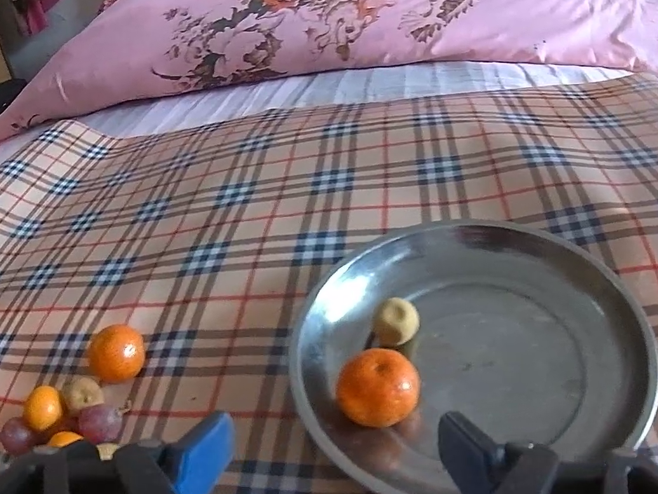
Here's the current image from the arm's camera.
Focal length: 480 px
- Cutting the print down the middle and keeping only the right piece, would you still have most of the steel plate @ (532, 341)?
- Yes
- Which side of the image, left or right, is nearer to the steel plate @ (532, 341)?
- Right
